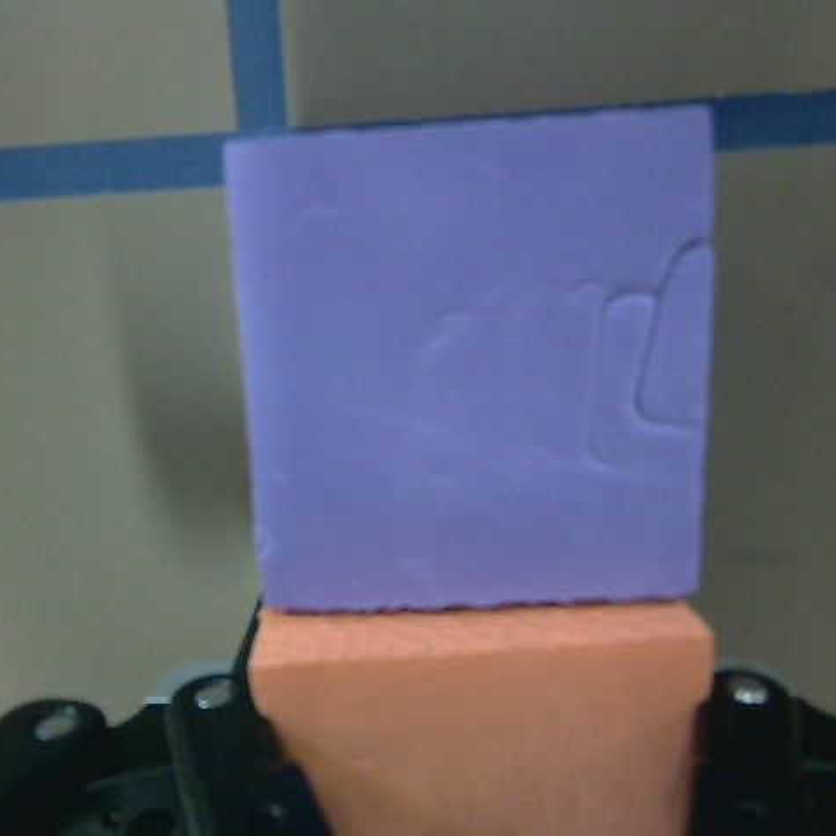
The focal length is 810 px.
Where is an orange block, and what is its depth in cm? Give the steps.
Pixel: (476, 723)
Edge pixels: (267, 718), (695, 718)
Size in the image = 695 - 267 = 428 px
Actual size ≈ 5.9 cm
Distance from the camera = focal length · actual size / size in the image = 810 · 5.9 / 428 = 11.2 cm
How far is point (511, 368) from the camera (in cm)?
10.8
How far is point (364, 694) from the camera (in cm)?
10.9
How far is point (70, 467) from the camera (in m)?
0.18
